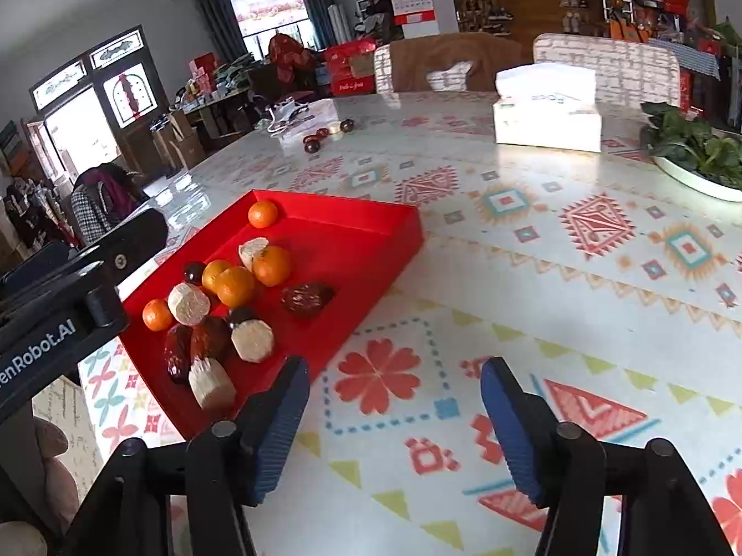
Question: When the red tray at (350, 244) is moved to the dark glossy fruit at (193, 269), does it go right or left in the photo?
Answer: Left.

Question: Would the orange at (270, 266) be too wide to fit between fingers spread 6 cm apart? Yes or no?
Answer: No.

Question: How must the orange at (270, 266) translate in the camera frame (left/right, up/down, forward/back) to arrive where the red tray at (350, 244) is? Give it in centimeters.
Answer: 6.2 cm right, 2.1 cm up, 3.7 cm forward.

